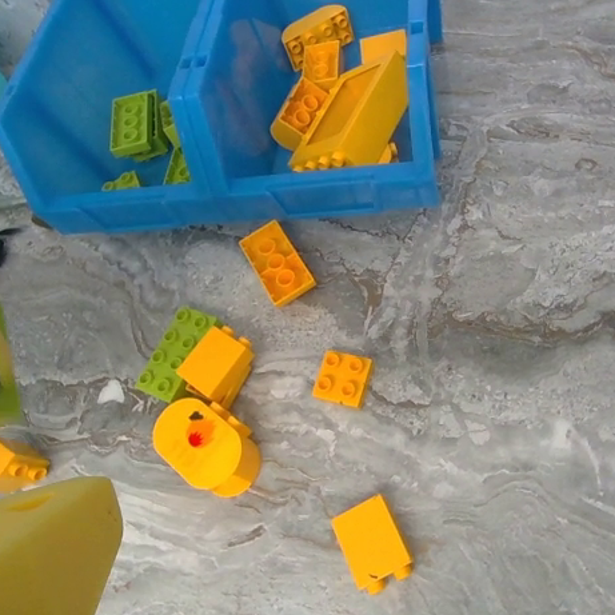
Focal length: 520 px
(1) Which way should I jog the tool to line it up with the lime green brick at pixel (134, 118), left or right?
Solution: Left
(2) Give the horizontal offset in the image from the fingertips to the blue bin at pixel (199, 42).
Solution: Left 11.3cm
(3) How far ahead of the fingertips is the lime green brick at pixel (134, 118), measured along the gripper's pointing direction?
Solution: 40.1cm
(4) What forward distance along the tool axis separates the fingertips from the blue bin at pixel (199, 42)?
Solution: 31.9cm
